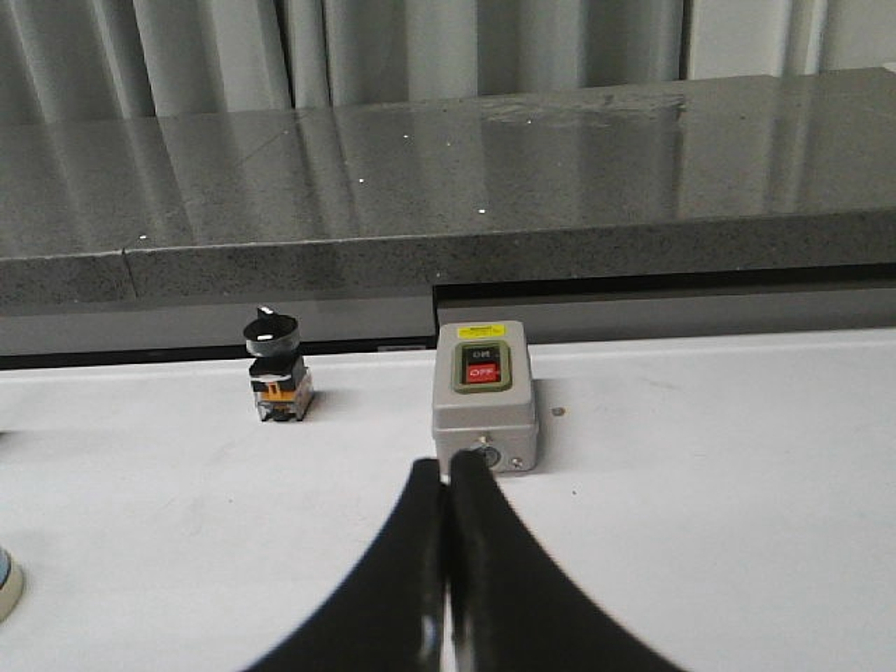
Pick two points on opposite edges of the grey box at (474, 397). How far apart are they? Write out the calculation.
True size ≈ 5.7 cm
Endpoints: (432, 398), (534, 396)
Size in the image = √((534 − 432)² + (398 − 396)²) = 102 px
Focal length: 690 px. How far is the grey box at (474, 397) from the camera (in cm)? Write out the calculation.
Distance from the camera = focal length × true size ÷ size in the image = 690 × 5.7 ÷ 102 = 38.6 cm
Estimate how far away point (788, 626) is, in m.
0.294
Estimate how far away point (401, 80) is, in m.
1.080
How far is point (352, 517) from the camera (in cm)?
37.6
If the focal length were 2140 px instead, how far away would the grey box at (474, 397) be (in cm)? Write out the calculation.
Distance from the camera = focal length × true size ÷ size in the image = 2140 × 5.7 ÷ 102 = 119.6 cm
